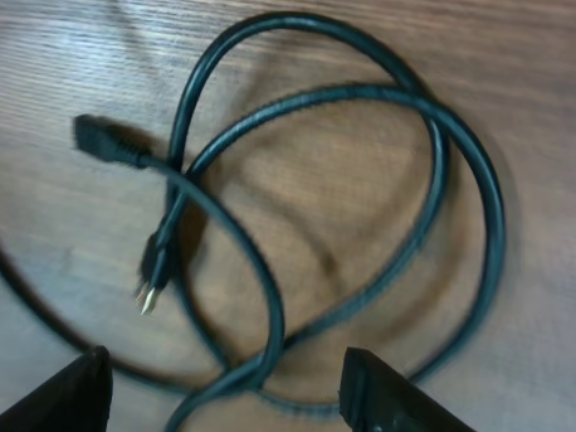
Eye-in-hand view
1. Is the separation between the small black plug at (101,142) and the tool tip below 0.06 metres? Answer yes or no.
no
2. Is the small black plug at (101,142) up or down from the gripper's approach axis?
up
